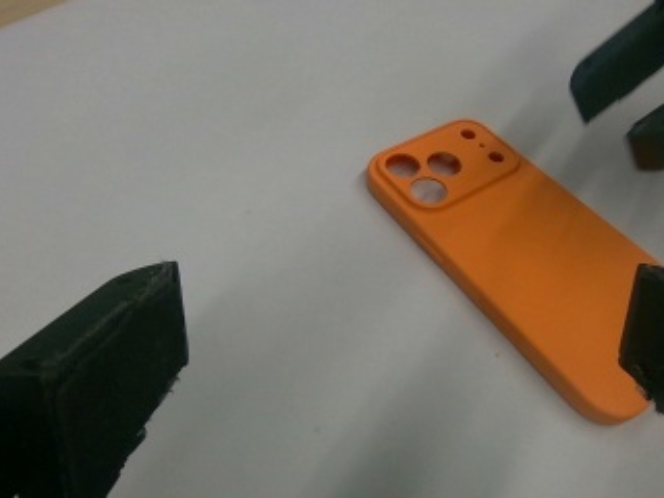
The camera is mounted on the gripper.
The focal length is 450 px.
Input: Next: depth of the spot at pixel column 239, row 61 minus depth of the orange case located at column 515, row 250. Roughly is fine. Reply in plain English.
Output: About 106 millimeters.
Input: Based on this photo, what's the distance between the orange case located at column 515, row 250 and the spot at pixel column 584, row 44? Roughly is fine. Reply in plain English.
Output: It's about 213 millimeters.
Input: How far back from the lens is the spot at pixel column 584, row 44? Roughly is fine. Reply in plain English.
Output: Roughly 304 millimeters from the viewpoint.
Input: Out of the spot at pixel column 573, row 52 and the spot at pixel column 94, row 206, which is closer in? Reply in plain English.
Output: The spot at pixel column 94, row 206 is nearer.
Input: Does the gap between the lens and the spot at pixel column 600, row 443 exceed 290 millimeters? True or false?
Output: False
